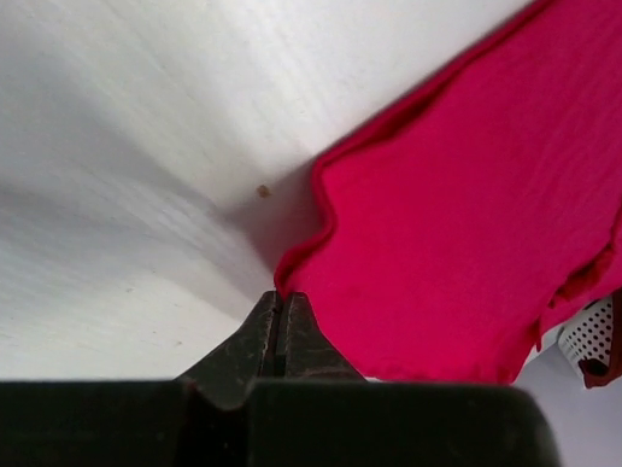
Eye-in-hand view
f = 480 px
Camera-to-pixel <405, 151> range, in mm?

176 mm

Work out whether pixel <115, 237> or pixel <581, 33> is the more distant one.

pixel <581, 33>

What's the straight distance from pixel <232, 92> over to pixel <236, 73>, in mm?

5 mm

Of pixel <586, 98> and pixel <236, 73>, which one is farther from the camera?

pixel <586, 98>

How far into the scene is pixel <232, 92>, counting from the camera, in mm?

122 mm

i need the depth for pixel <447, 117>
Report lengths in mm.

175 mm

